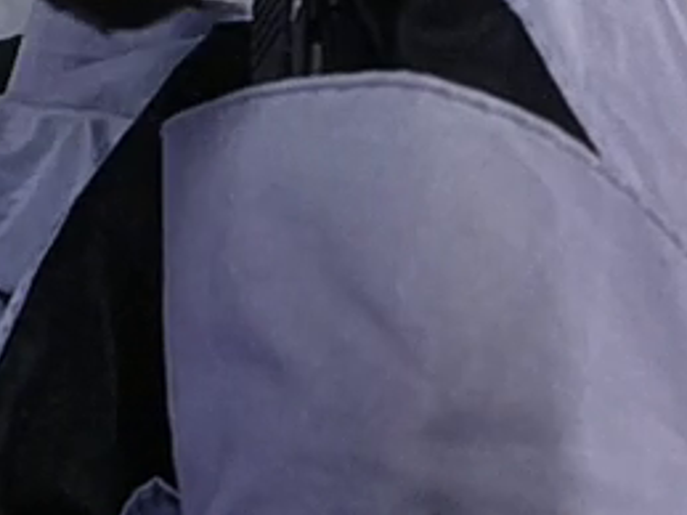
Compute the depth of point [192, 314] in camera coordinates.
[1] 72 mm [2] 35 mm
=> 1
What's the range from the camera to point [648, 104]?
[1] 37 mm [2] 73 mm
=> 2
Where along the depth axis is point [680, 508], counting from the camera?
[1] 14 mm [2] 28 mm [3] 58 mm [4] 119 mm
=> 3
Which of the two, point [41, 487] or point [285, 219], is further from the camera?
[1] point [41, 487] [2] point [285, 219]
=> 1
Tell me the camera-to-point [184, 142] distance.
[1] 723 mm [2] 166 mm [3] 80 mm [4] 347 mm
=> 3
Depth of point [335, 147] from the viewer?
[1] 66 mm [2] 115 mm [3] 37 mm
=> 1
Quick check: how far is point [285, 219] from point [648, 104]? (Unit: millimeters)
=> 33 mm
